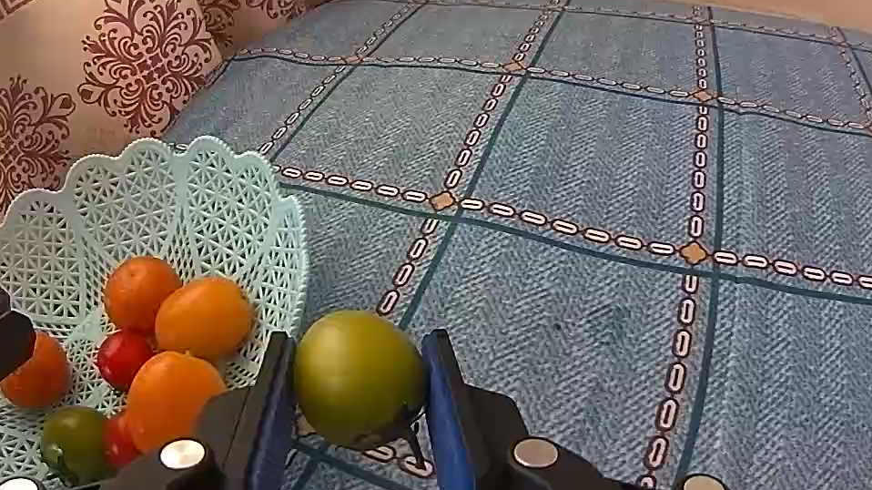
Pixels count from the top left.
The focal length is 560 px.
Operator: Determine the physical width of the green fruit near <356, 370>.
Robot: 2.8 cm
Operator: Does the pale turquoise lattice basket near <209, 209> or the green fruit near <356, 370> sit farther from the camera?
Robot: The pale turquoise lattice basket
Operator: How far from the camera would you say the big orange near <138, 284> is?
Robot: 24.0 cm
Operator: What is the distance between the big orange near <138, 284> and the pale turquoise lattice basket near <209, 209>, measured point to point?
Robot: 5.7 cm
